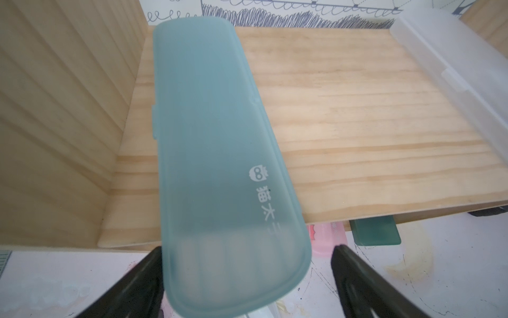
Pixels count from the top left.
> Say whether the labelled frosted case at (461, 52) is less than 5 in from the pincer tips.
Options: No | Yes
No
